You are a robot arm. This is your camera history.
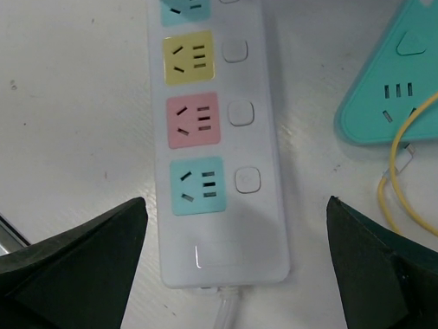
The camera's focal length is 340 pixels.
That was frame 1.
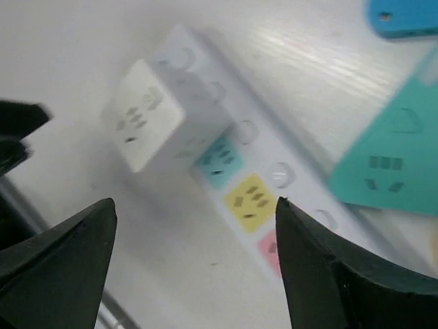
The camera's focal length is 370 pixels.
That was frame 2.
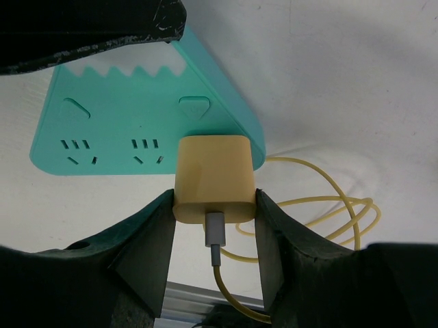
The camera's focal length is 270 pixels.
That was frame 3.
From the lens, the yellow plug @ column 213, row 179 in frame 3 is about 0.135m away.
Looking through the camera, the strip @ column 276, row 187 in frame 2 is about 0.265m away.
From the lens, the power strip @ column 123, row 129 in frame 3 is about 0.146m away.
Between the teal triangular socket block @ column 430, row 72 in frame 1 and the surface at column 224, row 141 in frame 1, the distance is 0.127m.
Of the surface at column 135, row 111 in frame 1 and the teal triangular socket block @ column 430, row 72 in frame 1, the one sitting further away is the surface at column 135, row 111 in frame 1.
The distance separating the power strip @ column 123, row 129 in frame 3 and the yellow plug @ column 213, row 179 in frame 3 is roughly 0.057m.
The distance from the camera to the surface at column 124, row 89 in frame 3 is 0.129m.
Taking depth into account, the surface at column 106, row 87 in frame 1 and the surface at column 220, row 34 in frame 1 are 0.104m apart.
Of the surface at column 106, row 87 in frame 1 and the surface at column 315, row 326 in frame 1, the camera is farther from the surface at column 106, row 87 in frame 1.
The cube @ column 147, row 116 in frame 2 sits 0.249m from the camera.
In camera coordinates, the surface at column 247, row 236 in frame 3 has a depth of 0.267m.
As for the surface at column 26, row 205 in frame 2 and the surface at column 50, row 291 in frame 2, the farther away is the surface at column 26, row 205 in frame 2.
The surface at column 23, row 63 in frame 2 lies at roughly 0.477m from the camera.
